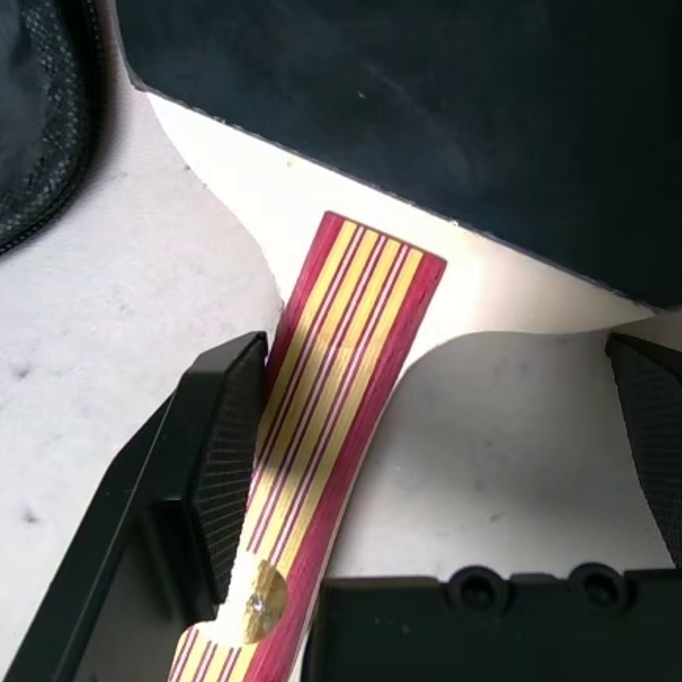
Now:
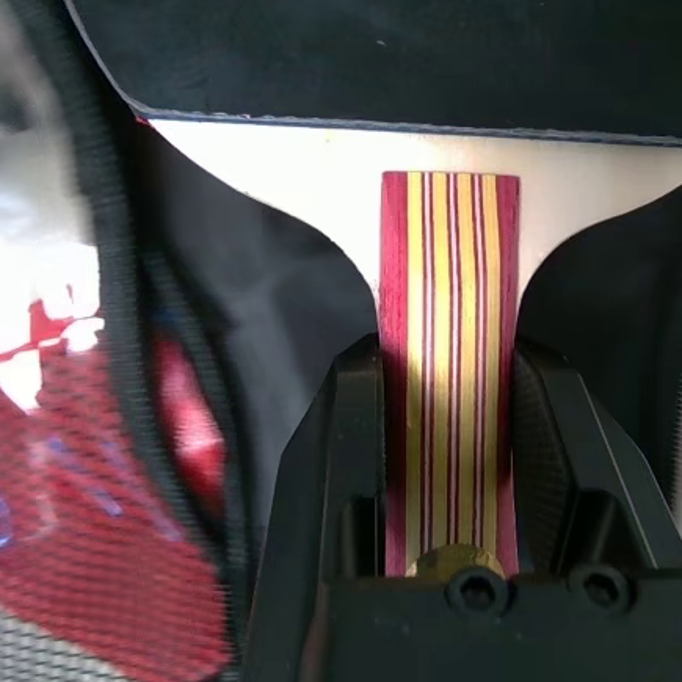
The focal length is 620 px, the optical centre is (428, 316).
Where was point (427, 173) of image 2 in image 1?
moved
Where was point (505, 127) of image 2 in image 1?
moved
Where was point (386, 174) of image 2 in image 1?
moved
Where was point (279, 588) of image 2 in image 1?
on the gripper
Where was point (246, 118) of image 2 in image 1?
moved
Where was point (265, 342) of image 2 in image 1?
out of view
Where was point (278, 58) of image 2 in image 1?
moved
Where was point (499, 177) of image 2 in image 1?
moved
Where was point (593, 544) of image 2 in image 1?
on the gripper
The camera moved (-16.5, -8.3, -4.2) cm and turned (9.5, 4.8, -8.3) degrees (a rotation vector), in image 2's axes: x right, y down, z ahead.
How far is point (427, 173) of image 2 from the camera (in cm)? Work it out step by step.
Same point in image 1: it moved, so can't triangulate
Estimated depth ≈ 12.6 cm
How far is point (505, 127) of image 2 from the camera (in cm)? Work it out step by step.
Same point in image 1: it moved, so can't triangulate
Estimated depth ≈ 12.5 cm
